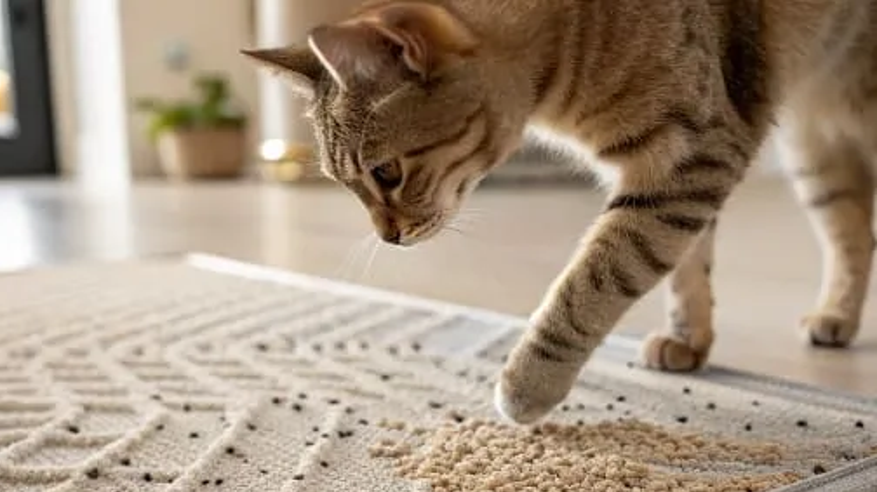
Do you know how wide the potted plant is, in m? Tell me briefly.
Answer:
0.21 m or so.
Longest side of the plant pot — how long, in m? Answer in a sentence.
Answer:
It's 0.17 m long.
